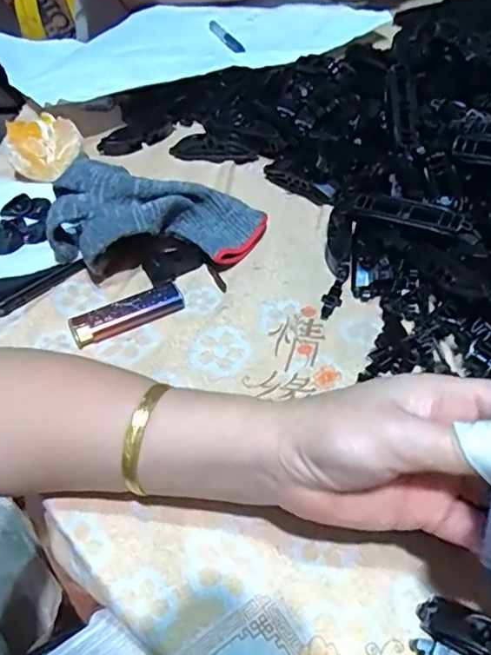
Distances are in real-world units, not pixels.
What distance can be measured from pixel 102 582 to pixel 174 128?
0.424 meters

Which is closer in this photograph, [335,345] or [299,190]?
[335,345]

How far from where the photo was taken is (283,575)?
278 millimetres

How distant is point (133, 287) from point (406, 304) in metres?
0.194

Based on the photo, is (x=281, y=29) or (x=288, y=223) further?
(x=281, y=29)

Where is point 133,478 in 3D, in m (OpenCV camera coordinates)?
(-0.055, 0.074, 0.269)

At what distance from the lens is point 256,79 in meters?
0.574

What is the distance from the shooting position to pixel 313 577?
0.914ft

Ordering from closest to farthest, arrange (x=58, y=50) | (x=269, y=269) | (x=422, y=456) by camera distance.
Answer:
1. (x=422, y=456)
2. (x=269, y=269)
3. (x=58, y=50)

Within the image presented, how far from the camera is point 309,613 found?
0.268m

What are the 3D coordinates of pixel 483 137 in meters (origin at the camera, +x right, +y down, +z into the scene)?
(0.163, -0.131, 0.399)

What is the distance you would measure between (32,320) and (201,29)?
51.1cm

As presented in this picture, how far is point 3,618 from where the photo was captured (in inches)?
22.23

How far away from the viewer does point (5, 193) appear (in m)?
0.458

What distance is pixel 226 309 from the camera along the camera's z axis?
1.285 feet

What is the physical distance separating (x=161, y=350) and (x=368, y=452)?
18.5 cm

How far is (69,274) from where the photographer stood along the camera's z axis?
41.2 centimetres

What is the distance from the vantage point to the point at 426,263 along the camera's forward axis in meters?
0.391

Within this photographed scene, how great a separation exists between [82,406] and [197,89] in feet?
1.364

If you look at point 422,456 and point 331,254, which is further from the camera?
point 331,254

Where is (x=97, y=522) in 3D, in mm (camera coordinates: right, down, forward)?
(-79, 104, 291)

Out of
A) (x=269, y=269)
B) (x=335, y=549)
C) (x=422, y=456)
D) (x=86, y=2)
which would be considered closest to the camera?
(x=422, y=456)

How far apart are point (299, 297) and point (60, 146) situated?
0.250 m
